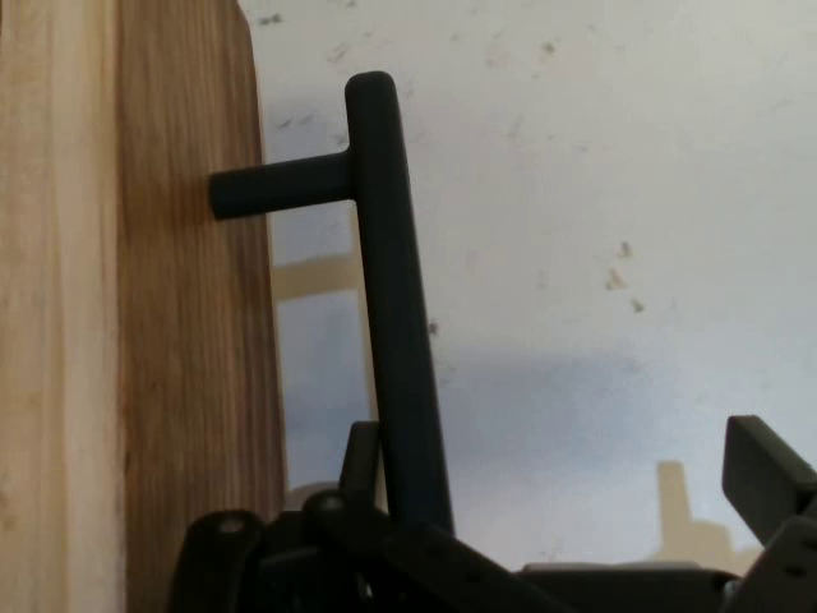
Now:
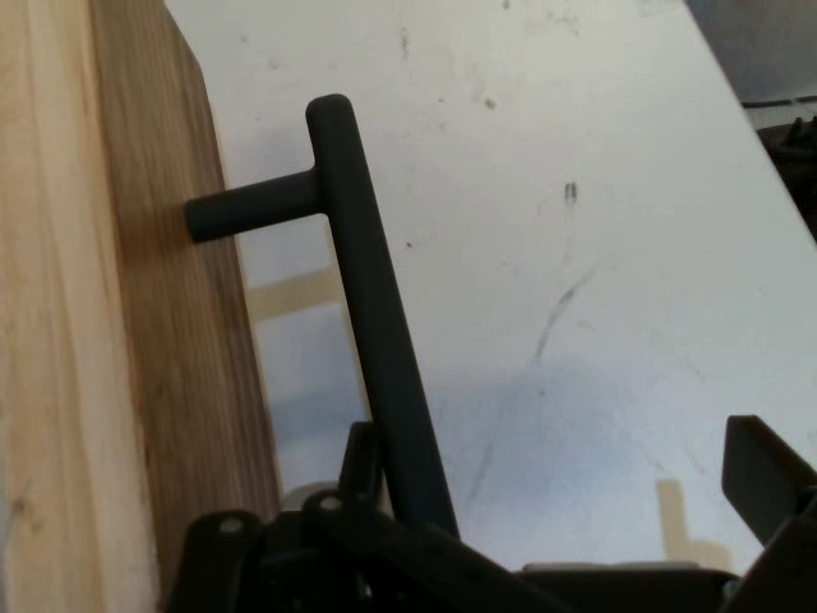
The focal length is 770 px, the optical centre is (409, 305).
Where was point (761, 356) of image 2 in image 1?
out of view
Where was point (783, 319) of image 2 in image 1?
out of view
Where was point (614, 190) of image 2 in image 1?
out of view
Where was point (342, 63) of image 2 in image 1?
out of view
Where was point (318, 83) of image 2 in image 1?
out of view
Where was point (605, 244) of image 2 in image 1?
out of view
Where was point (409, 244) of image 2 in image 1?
out of view
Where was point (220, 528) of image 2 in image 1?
on the gripper
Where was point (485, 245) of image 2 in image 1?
out of view
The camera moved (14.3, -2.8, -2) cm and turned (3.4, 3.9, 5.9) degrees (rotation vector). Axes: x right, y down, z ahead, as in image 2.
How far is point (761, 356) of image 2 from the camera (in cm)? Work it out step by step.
Match in image 1: out of view, so can't triangulate
Depth ≈ 25.6 cm
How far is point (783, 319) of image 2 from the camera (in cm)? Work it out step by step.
Match in image 1: out of view, so can't triangulate
Depth ≈ 25.9 cm
